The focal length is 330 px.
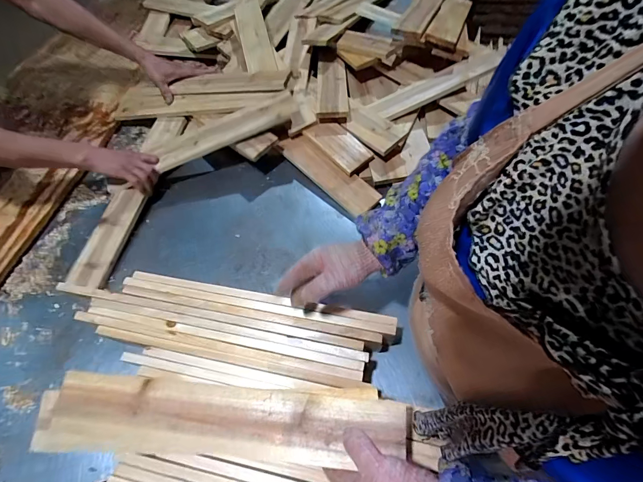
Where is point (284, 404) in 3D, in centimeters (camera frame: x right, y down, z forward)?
(-4.8, 21.3, 43.0)

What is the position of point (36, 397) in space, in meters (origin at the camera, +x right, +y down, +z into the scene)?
(-0.500, 0.275, 0.581)

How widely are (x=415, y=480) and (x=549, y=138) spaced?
36.3 centimetres

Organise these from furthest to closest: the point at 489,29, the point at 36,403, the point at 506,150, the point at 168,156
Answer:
the point at 489,29 > the point at 168,156 > the point at 36,403 > the point at 506,150

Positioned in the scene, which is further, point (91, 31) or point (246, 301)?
point (91, 31)

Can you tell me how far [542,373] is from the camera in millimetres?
207

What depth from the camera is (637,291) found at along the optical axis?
0.164m

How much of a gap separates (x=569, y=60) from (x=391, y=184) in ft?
1.835

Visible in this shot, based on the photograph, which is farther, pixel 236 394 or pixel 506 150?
pixel 236 394

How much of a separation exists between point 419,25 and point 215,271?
2.648ft

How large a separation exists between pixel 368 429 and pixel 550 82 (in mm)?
400

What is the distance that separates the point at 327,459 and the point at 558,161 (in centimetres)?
39.8

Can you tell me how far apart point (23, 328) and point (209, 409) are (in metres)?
0.480

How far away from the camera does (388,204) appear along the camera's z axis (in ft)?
1.576

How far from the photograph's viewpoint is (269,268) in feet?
2.319

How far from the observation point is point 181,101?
2.917 feet

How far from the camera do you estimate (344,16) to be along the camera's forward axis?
988mm

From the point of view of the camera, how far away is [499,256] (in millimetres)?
238

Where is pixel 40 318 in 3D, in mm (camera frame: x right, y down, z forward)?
(-558, 154, 656)

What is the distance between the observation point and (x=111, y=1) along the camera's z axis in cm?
164.1

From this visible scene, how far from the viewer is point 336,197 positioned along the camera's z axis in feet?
2.546

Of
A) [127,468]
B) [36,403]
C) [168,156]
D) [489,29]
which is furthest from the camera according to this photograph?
[489,29]

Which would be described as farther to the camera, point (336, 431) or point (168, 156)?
point (168, 156)
